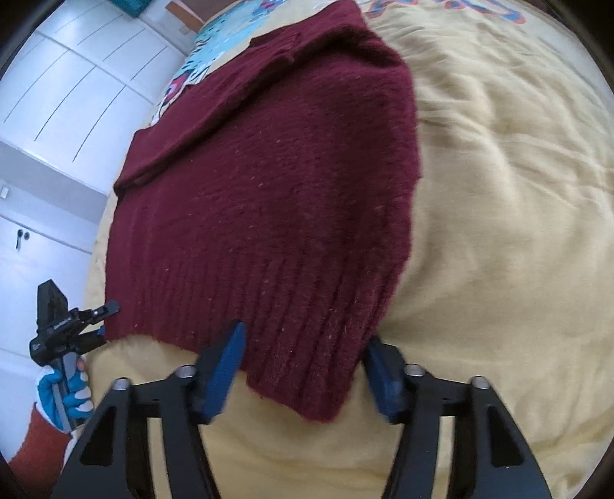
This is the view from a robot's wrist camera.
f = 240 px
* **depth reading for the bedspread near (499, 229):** 78 mm.
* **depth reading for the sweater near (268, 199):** 138 mm.
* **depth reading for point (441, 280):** 88 mm.
